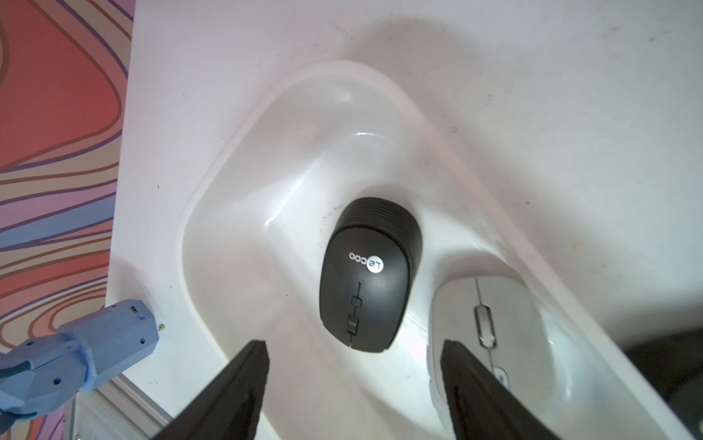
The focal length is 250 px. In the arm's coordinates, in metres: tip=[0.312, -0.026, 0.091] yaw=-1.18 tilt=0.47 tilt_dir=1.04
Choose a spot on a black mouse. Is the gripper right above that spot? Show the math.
Black mouse: at (367, 274)
Where the gripper would land: (379, 296)
Gap right in the image: about -0.007 m
Gap up in the image: about 0.013 m
Image right, in the arm's axes = (cos(yaw), sin(yaw)) = (cos(-1.18), sin(-1.18)) = (0.381, -0.925)
Image up, in the arm's axes = (-sin(yaw), cos(yaw)) = (0.925, 0.381)
Move = gap right * image right + gap up * image up = -0.007 * (0.381, -0.925) + 0.013 * (0.925, 0.381) = (0.009, 0.011) m
Goal = tip + move = (0.312, -0.026) + (0.009, 0.011) = (0.321, -0.015) m
Distance to move = sqrt(0.009^2 + 0.011^2) = 0.014 m
Lined up (within 0.02 m)? 0.014 < 0.02, so yes
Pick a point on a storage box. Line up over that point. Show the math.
Storage box: at (227, 160)
Where the gripper would land: (379, 296)
Gap right in the image: about -0.078 m
Gap up in the image: about 0.075 m
Image right, in the arm's axes = (cos(yaw), sin(yaw)) = (cos(-1.18), sin(-1.18)) = (0.381, -0.925)
Image up, in the arm's axes = (-sin(yaw), cos(yaw)) = (0.925, 0.381)
Move = gap right * image right + gap up * image up = -0.078 * (0.381, -0.925) + 0.075 * (0.925, 0.381) = (0.040, 0.101) m
Goal = tip + move = (0.312, -0.026) + (0.040, 0.101) = (0.352, 0.075) m
Distance to move = sqrt(0.040^2 + 0.101^2) = 0.109 m
Lined up already (within 0.02 m)? 0.109 >= 0.02, so no
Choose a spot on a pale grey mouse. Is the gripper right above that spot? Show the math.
Pale grey mouse: at (486, 324)
Where the gripper would land: (379, 296)
Gap right in the image: about 0.058 m
Gap up in the image: about -0.006 m
Image right, in the arm's axes = (cos(yaw), sin(yaw)) = (cos(-1.18), sin(-1.18)) = (0.381, -0.925)
Image up, in the arm's axes = (-sin(yaw), cos(yaw)) = (0.925, 0.381)
Move = gap right * image right + gap up * image up = 0.058 * (0.381, -0.925) + (-0.006) * (0.925, 0.381) = (0.017, -0.056) m
Goal = tip + move = (0.312, -0.026) + (0.017, -0.056) = (0.329, -0.082) m
Distance to move = sqrt(0.017^2 + (-0.056)^2) = 0.059 m
Lined up (within 0.02 m)? 0.059 >= 0.02, so no
